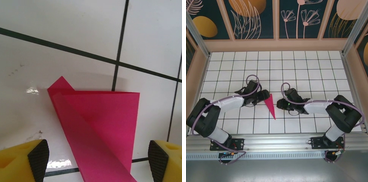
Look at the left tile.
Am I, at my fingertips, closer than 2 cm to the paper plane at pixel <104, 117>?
no
